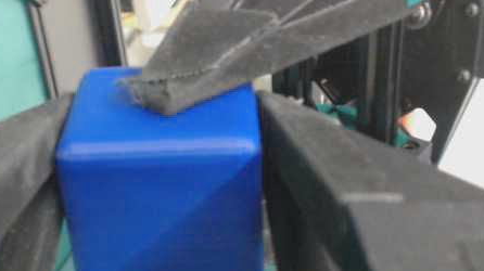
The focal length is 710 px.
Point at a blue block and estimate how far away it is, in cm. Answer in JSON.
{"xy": [158, 192], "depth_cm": 13.0}
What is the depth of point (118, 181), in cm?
12.9
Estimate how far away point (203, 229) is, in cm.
13.4
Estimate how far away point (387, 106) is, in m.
0.213
